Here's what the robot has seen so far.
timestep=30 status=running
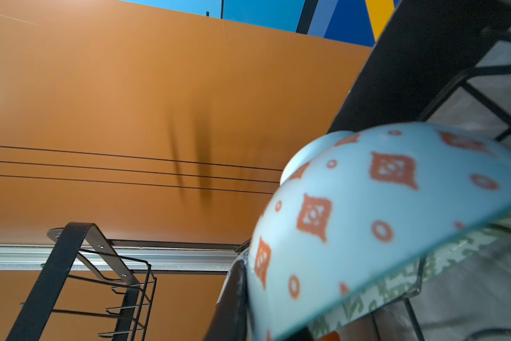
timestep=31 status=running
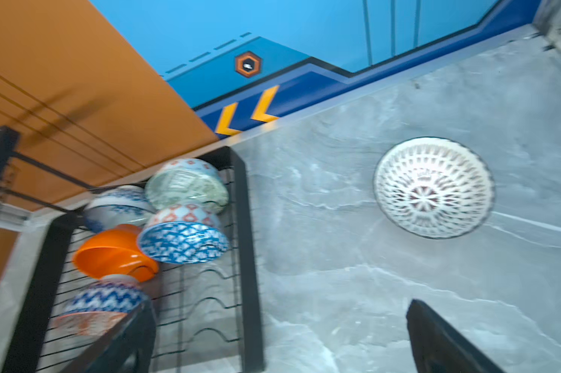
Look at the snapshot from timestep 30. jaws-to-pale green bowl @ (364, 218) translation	right by 2.6 centimetres; up by 4.7 centimetres; back by 2.0 centimetres
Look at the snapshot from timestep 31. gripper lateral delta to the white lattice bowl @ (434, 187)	right by 19.5 centimetres
